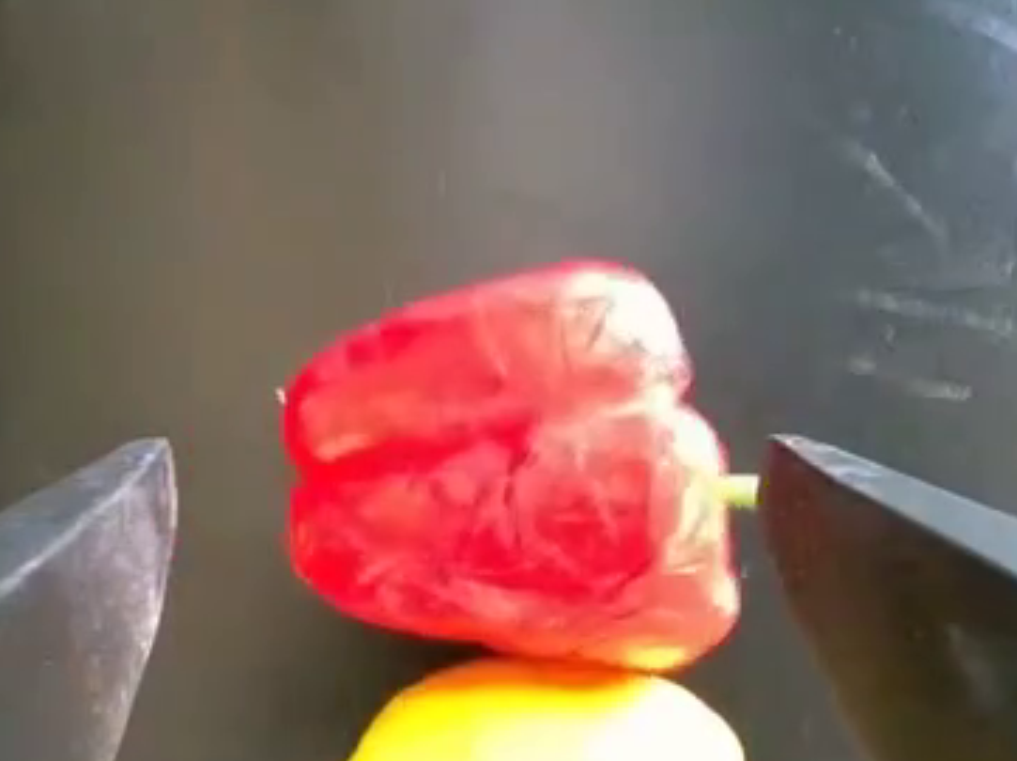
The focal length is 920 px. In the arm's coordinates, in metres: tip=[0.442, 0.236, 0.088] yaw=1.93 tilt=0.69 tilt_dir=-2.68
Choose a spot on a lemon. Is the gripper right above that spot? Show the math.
Lemon: pixel (547, 742)
Spot straight below the gripper: (483, 509)
Error right in the image ≈ 0.009 m
Error up in the image ≈ -0.035 m
Image right, in the arm's axes = (cos(yaw), sin(yaw)) = (cos(1.93), sin(1.93)) = (-0.352, 0.936)
Image up, in the arm's axes = (-sin(yaw), cos(yaw)) = (-0.936, -0.352)
Move = error right * image right + error up * image up = 0.009 * (-0.352, 0.936) + (-0.035) * (-0.936, -0.352) = (0.030, 0.021) m
Target = tip + move = (0.442, 0.236) + (0.030, 0.021) = (0.472, 0.257) m
Length of the move = sqrt(0.030^2 + 0.021^2) = 0.037 m
Lined up (within 0.02 m)? 0.037 >= 0.02, so no
